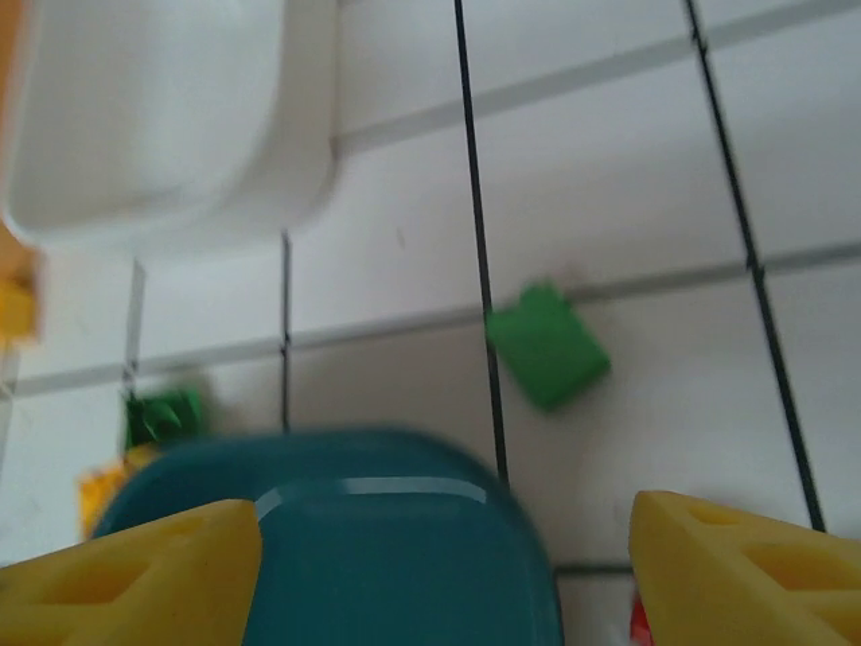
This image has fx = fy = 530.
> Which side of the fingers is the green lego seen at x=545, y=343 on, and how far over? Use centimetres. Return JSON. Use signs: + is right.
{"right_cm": 4.0}
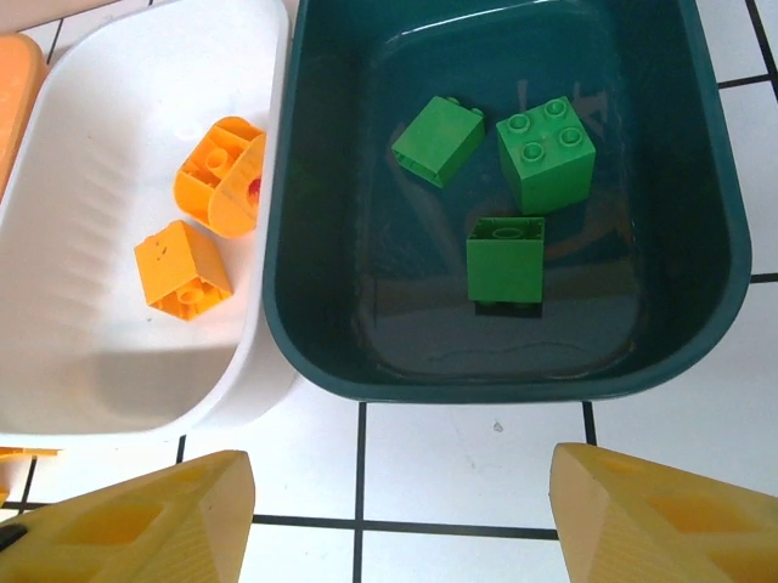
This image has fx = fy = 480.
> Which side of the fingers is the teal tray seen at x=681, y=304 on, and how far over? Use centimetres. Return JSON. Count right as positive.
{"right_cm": 10.4}
